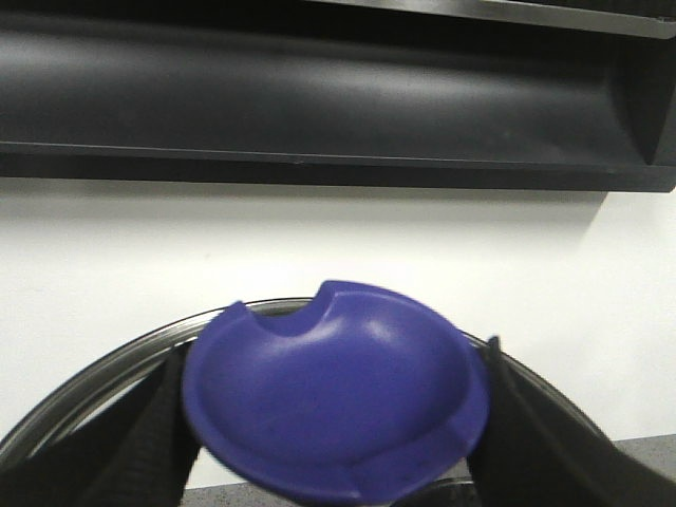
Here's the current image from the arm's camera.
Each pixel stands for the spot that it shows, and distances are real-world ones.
* **straight-line distance the spot at pixel x=274, y=378 to the spot at pixel x=311, y=90:** 29.0 centimeters.
* **the spot at pixel x=311, y=90 range from camera:** 37.0 centimeters.
* **depth of the spot at pixel x=389, y=491:** 8.7 centimeters.
* **viewer distance to the spot at pixel x=42, y=290:** 40.2 centimeters.
